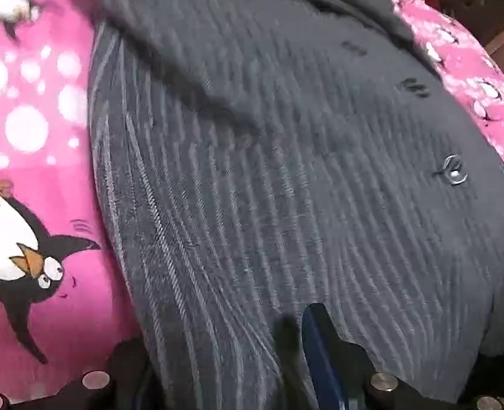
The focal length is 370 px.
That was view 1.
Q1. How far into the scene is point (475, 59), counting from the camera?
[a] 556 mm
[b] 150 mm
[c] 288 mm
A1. [a]

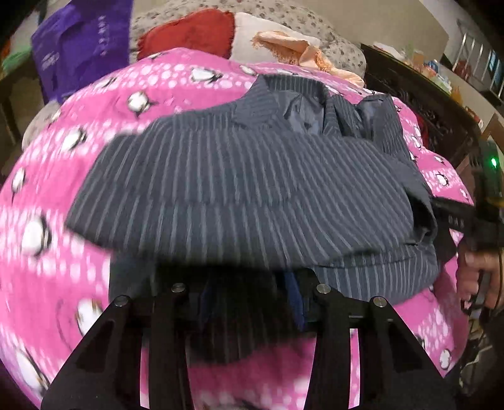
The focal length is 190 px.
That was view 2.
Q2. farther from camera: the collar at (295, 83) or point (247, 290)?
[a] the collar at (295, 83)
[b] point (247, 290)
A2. [a]

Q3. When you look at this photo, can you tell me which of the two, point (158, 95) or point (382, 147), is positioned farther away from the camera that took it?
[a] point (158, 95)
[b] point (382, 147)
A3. [a]

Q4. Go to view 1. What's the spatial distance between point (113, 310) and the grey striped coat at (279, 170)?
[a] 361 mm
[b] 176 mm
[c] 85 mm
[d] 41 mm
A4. [c]

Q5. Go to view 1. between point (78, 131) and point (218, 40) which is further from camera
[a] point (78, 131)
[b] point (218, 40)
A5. [b]

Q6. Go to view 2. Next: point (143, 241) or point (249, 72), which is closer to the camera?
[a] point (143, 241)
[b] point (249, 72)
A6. [a]

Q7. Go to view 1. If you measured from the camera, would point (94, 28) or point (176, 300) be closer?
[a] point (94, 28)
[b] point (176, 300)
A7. [b]

